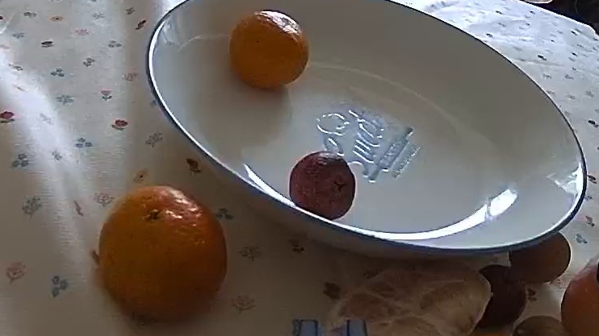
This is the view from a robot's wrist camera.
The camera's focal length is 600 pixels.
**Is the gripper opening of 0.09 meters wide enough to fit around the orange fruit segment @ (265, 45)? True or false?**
true

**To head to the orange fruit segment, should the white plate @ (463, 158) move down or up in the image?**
up

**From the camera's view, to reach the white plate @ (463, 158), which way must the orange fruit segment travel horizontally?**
right

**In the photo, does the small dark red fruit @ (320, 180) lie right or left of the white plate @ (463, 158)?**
left

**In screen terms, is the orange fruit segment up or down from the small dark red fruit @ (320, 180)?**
up

